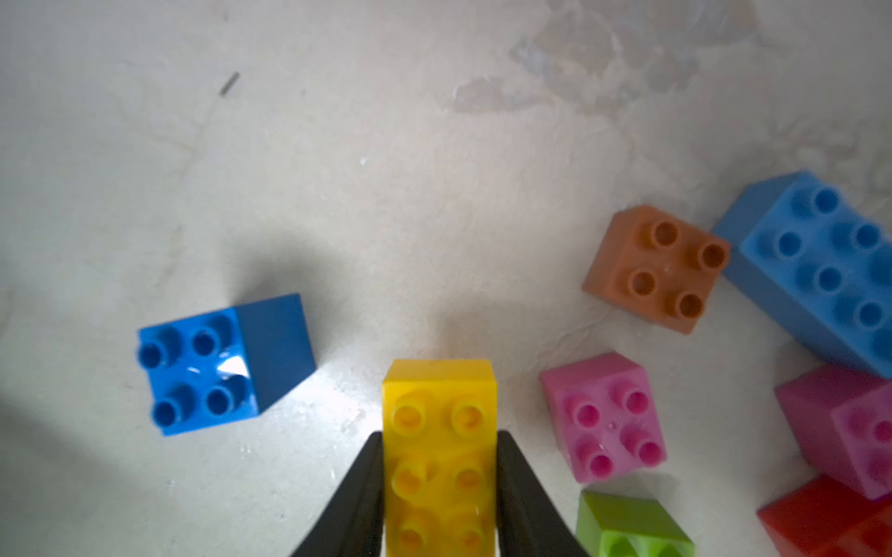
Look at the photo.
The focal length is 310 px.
**Question:** Could you tell me the width of the blue brick located at (224, 360)?
**Answer:** about 0.032m

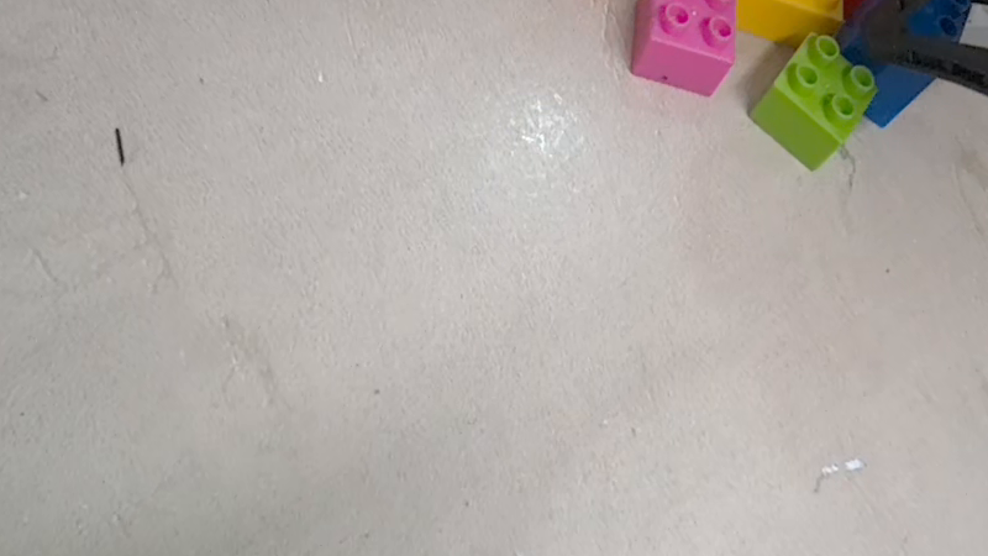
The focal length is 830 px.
**Question:** Could you tell me the width of the light green brick located at (813, 106)?
**Answer:** about 0.031m

